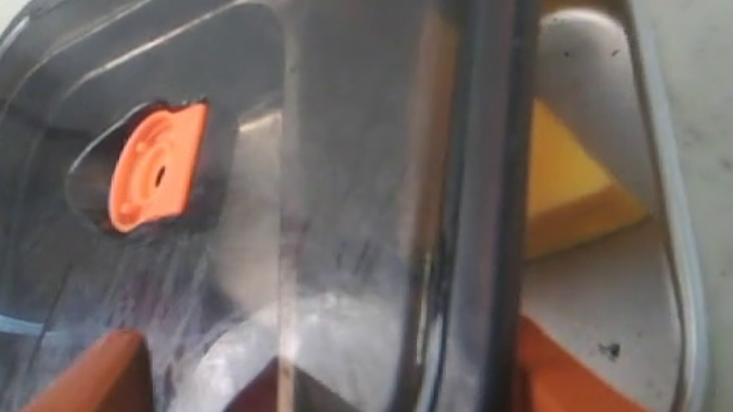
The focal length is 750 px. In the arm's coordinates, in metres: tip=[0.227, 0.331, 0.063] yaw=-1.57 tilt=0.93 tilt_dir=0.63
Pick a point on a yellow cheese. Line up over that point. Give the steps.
Yellow cheese: at (567, 191)
Spot straight below the gripper: (322, 388)
Offset right in the picture ≈ 0.022 m
Offset up in the picture ≈ 0.046 m
Picture right, in the arm's axes = (cos(yaw), sin(yaw)) = (cos(-1.57), sin(-1.57)) = (0.001, -1.000)
Picture up, in the arm's axes = (-sin(yaw), cos(yaw)) = (1.000, 0.001)
Move = offset right * picture right + offset up * picture up = 0.022 * (0.001, -1.000) + 0.046 * (1.000, 0.001) = (0.046, -0.022) m
Goal = tip + move = (0.227, 0.331) + (0.046, -0.022) = (0.273, 0.309) m
Distance to move = sqrt(0.046^2 + (-0.022)^2) = 0.051 m
Lined up before the move (within 0.02 m)? 0.051 >= 0.02, so no
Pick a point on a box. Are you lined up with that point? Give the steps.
Box: at (665, 226)
Spot straight below the gripper: (322, 388)
Offset right in the picture ≈ 0.037 m
Offset up in the picture ≈ 0.041 m
Picture right, in the arm's axes = (cos(yaw), sin(yaw)) = (cos(-1.57), sin(-1.57)) = (0.001, -1.000)
Picture up, in the arm's axes = (-sin(yaw), cos(yaw)) = (1.000, 0.001)
Move = offset right * picture right + offset up * picture up = 0.037 * (0.001, -1.000) + 0.041 * (1.000, 0.001) = (0.041, -0.037) m
Goal = tip + move = (0.227, 0.331) + (0.041, -0.037) = (0.268, 0.294) m
Distance to move = sqrt(0.041^2 + (-0.037)^2) = 0.055 m
Lined up (within 0.02 m)? 0.055 >= 0.02, so no
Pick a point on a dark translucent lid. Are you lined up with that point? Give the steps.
Dark translucent lid: at (286, 118)
Spot straight below the gripper: (322, 388)
Offset right in the picture ≈ -0.016 m
Offset up in the picture ≈ 0.054 m
Picture right, in the arm's axes = (cos(yaw), sin(yaw)) = (cos(-1.57), sin(-1.57)) = (0.001, -1.000)
Picture up, in the arm's axes = (-sin(yaw), cos(yaw)) = (1.000, 0.001)
Move = offset right * picture right + offset up * picture up = -0.016 * (0.001, -1.000) + 0.054 * (1.000, 0.001) = (0.054, 0.016) m
Goal = tip + move = (0.227, 0.331) + (0.054, 0.016) = (0.281, 0.347) m
Distance to move = sqrt(0.054^2 + 0.016^2) = 0.056 m
Lined up (within 0.02 m)? 0.056 >= 0.02, so no
